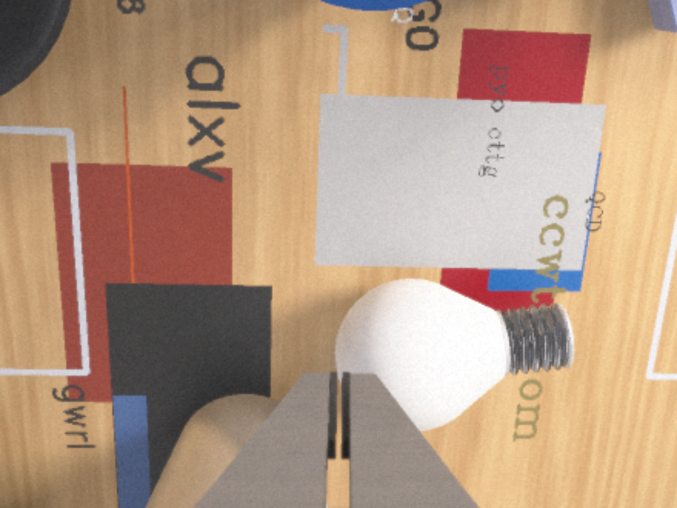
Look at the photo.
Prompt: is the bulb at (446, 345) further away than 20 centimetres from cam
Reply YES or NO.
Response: YES

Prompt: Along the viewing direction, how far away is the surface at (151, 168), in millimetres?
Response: 299 millimetres from the camera.

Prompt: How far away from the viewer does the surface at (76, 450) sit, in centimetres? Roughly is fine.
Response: Maybe 34 centimetres.

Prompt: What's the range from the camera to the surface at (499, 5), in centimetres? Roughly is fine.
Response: Depth: 28 centimetres.

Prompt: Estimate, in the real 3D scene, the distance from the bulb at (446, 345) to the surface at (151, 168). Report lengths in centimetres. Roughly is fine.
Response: approx 13 centimetres

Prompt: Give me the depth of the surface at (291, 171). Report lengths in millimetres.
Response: 302 millimetres or so.

